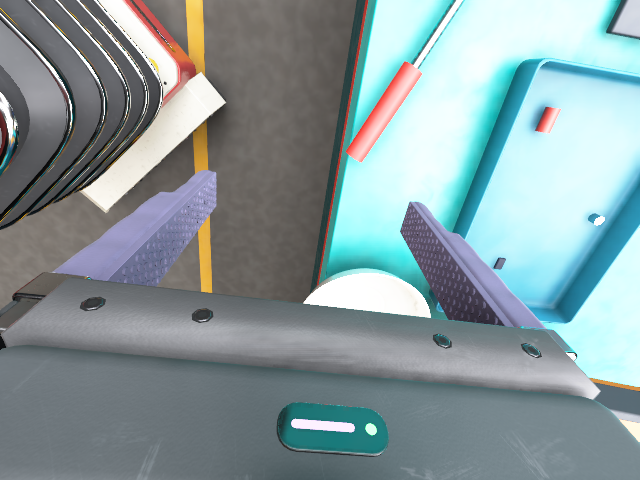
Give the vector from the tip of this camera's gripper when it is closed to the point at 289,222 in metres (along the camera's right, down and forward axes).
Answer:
(-0.122, -0.048, 1.058)

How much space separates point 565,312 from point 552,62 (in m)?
0.34

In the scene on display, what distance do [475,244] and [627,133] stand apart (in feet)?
0.64

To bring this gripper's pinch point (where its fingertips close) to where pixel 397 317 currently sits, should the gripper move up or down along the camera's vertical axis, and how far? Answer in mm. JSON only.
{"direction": "down", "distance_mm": 46}

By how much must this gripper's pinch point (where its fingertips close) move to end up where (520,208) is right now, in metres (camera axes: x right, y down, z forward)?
(0.252, -0.014, 0.169)

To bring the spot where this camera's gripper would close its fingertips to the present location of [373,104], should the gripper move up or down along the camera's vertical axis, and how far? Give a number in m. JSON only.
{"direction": "up", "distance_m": 0.117}

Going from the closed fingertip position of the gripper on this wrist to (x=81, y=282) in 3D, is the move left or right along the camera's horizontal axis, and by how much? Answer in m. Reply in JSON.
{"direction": "left", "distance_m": 0.053}

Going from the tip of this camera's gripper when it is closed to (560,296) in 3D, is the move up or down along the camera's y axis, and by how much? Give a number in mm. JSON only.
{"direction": "down", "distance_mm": 107}

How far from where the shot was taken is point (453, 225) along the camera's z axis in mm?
389

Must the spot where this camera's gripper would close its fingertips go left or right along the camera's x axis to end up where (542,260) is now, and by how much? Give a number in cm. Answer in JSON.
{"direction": "right", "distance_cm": 30.7}

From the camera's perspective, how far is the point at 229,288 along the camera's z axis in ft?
4.67

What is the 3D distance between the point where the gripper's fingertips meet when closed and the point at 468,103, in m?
0.23

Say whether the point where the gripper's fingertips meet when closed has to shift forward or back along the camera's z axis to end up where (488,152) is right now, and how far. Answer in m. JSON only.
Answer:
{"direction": "forward", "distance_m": 0.125}

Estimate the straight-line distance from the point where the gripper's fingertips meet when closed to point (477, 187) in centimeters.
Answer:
23.2

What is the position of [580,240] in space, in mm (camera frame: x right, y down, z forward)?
(342, 1, 400)

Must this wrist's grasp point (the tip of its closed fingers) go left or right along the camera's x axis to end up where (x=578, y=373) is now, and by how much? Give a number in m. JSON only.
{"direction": "right", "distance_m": 0.067}

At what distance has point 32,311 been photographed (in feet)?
0.21

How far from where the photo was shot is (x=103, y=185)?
3.336ft

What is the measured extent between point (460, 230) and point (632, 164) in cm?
20.6

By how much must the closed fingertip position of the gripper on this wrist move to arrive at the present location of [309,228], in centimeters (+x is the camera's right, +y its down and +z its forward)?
(-4.0, -2.3, 107.4)
